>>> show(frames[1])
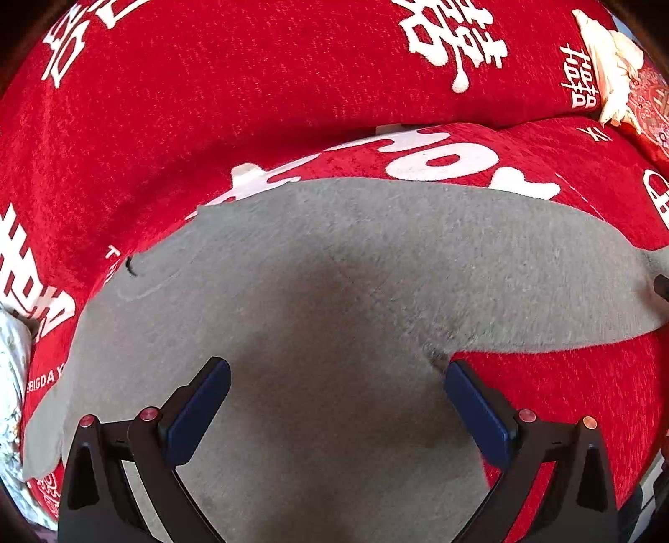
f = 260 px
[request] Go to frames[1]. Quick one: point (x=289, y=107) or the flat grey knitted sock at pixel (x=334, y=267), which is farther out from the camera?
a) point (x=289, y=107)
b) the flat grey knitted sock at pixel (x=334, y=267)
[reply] a
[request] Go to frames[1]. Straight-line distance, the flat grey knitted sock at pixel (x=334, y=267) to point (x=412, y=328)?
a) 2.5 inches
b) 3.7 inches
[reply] a
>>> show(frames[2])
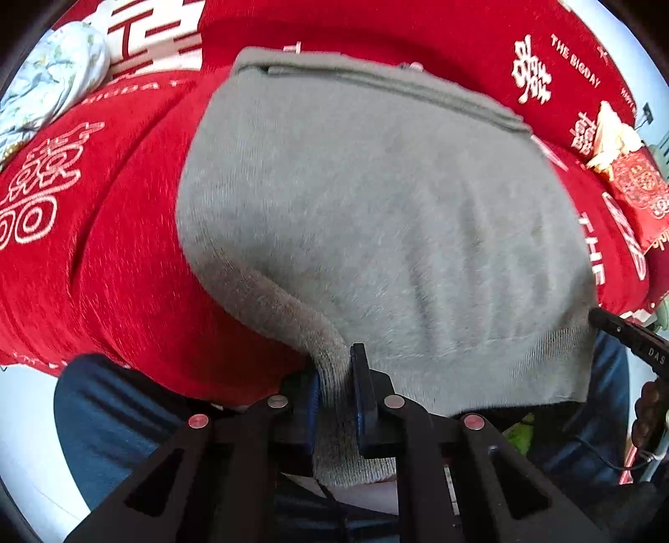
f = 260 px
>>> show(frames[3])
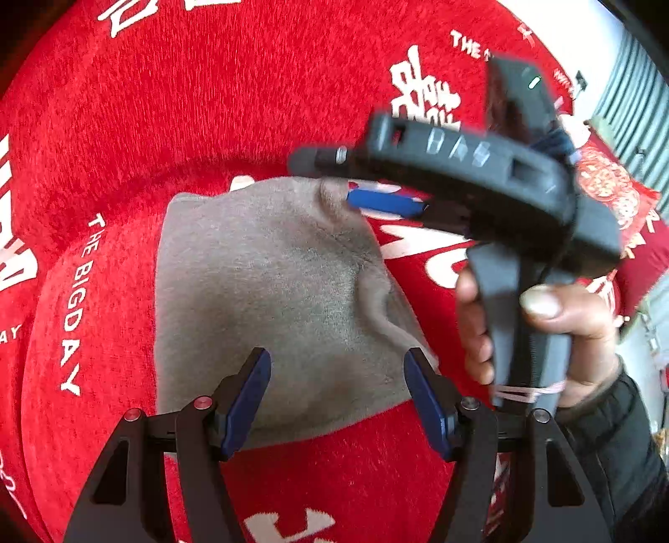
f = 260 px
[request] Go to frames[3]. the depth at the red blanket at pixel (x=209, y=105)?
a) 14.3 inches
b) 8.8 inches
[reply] b
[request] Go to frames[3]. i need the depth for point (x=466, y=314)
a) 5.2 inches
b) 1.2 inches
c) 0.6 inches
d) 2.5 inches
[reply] a
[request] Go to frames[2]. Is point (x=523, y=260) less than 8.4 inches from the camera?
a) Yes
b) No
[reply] a
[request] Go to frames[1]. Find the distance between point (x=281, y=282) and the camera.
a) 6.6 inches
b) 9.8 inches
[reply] a
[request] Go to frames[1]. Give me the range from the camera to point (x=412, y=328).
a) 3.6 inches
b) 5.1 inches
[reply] b
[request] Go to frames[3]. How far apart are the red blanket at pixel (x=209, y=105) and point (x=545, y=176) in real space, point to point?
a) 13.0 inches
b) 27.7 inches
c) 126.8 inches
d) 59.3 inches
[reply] a
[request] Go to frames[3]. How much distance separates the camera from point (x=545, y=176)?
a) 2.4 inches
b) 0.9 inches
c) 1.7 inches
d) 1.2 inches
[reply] a
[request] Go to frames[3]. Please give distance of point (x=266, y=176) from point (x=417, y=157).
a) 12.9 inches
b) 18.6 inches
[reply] a
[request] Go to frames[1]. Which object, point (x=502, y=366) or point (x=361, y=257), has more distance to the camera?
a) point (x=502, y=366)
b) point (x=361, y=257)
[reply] b
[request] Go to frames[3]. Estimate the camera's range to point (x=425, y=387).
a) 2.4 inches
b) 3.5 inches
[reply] b
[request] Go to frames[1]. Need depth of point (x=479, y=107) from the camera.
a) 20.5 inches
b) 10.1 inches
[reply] b
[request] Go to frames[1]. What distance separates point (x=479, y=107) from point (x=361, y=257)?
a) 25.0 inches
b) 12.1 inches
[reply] b
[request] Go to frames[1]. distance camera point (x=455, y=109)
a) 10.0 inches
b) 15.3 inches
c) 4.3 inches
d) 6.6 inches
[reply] a
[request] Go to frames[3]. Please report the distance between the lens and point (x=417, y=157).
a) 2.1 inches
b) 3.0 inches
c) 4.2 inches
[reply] b
